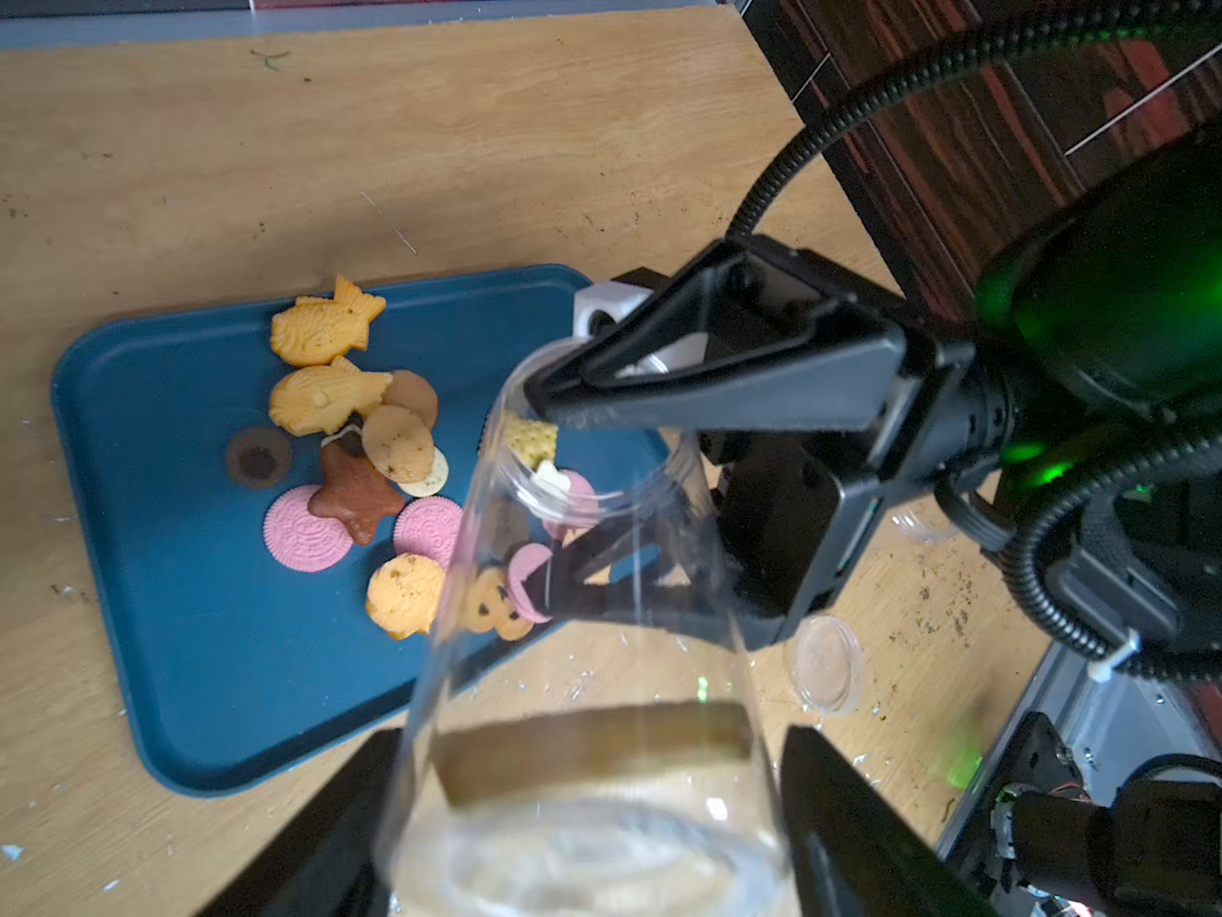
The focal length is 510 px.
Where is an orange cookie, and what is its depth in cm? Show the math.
Pixel: (397, 437)
Endpoints: (376, 468), (422, 421)
Size in the image = √((422 − 376)² + (468 − 421)²) = 66 px
Real size ≈ 3.7 cm
Distance = focal length × real size / size in the image = 510 × 3.7 / 66 = 28.6 cm
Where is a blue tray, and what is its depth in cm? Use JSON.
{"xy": [260, 670], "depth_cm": 24.9}
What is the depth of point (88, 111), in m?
0.287
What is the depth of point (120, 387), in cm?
25.7
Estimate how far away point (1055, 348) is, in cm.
15.2
